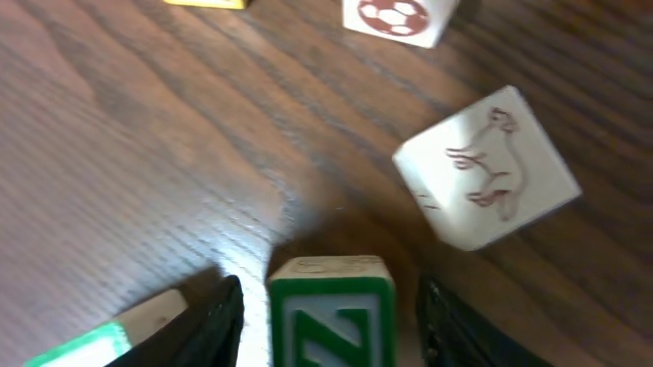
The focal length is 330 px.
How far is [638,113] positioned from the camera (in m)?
0.104

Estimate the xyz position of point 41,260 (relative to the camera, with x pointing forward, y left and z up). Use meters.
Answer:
(0.118, 0.101, -0.028)

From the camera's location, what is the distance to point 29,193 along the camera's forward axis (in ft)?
0.392

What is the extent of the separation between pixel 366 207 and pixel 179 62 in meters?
0.083

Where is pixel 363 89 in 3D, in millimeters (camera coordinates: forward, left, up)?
(111, -13, 31)

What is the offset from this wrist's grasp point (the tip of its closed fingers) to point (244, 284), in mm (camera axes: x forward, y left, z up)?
(16, 26, 0)

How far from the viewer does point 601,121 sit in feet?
0.343

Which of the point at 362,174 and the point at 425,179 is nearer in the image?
the point at 425,179

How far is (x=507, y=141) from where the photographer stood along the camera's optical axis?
7.8cm

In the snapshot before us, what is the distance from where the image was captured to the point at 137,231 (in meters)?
0.115

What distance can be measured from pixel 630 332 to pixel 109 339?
0.487 ft

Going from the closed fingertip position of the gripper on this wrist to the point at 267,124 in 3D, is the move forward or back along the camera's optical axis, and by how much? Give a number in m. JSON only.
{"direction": "forward", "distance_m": 0.018}

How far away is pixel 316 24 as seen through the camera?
0.113m

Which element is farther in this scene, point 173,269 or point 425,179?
point 173,269

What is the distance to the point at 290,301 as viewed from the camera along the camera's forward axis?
0.078 metres

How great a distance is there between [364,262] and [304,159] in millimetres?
39

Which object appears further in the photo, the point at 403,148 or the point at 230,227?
the point at 230,227

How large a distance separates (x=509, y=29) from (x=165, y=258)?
0.457ft

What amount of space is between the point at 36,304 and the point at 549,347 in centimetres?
17.3

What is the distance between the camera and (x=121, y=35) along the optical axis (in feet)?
0.391

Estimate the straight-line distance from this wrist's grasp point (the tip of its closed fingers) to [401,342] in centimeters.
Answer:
3.2

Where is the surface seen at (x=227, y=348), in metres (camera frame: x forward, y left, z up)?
(0.083, 0.024, -0.042)

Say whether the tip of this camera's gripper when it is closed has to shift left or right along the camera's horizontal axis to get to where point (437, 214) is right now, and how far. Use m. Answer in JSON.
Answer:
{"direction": "right", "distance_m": 0.029}

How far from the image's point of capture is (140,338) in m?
0.087
